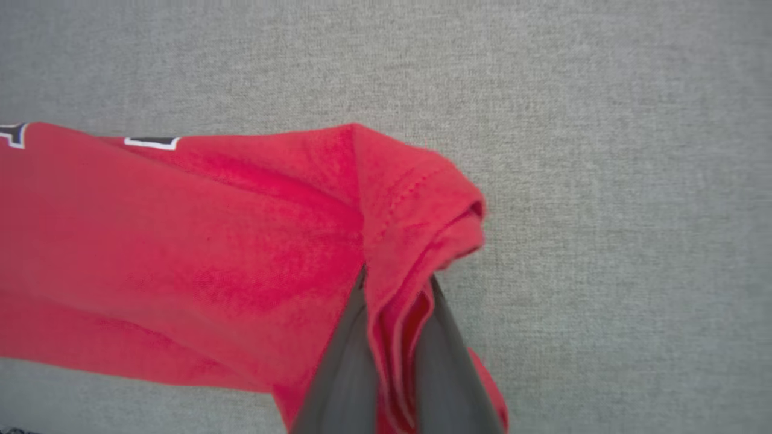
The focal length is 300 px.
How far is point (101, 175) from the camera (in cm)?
13.9
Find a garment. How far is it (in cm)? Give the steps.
Location: (189, 243)
Endpoints: (241, 388), (242, 136)
Apparent size = sqrt((242 - 241)^2 + (388 - 136)^2) = 252 px
True size: about 12.0 cm
Depth = focal length * true size / apparent size = 300 * 12.0 / 252 = 14.3 cm
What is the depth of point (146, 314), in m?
0.14
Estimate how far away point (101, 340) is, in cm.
15.2
